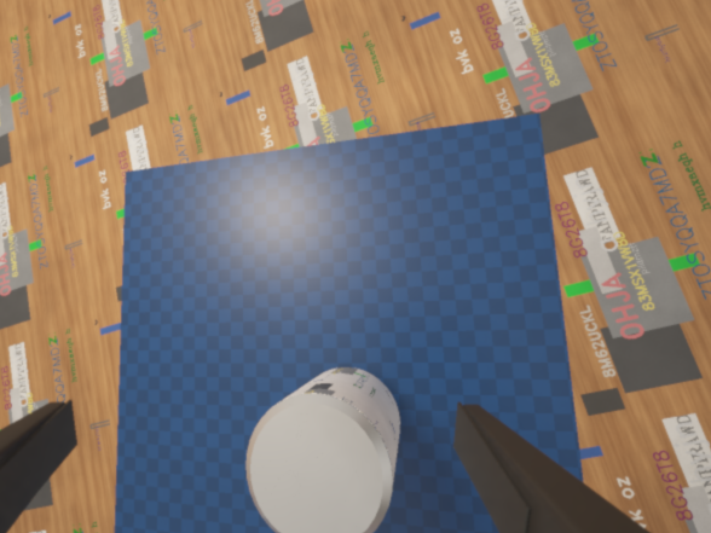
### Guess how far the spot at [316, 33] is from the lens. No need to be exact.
343 mm from the camera.

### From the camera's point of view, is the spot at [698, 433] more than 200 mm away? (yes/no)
Yes.

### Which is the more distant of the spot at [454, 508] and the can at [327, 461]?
Looks like the spot at [454, 508].

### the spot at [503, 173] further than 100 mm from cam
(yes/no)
Yes.

